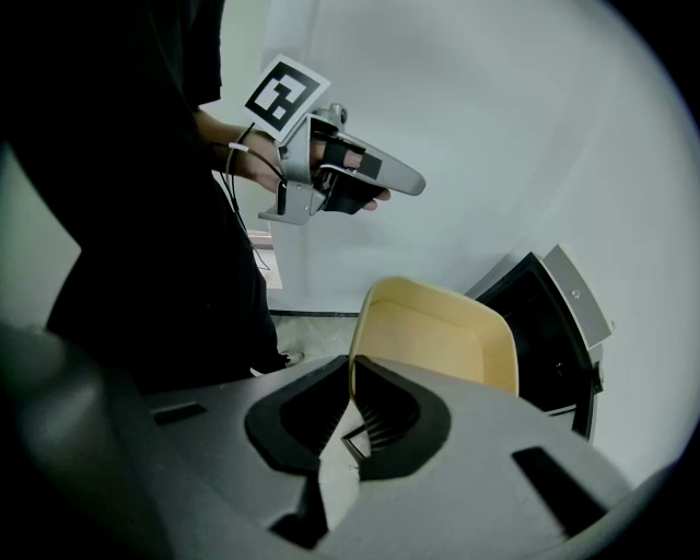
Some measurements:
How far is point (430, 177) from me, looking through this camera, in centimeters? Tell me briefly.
Point (430, 177) appears at a camera distance of 48.1cm.
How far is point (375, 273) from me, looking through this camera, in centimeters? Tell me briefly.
Point (375, 273) appears at a camera distance of 86.5cm.
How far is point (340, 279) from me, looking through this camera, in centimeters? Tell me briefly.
Point (340, 279) appears at a camera distance of 87.3cm.
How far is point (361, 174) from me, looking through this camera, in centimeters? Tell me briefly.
Point (361, 174) appears at a camera distance of 15.1cm.
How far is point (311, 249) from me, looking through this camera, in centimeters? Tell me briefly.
Point (311, 249) appears at a camera distance of 69.0cm.
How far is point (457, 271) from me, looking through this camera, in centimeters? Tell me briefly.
Point (457, 271) appears at a camera distance of 91.2cm.
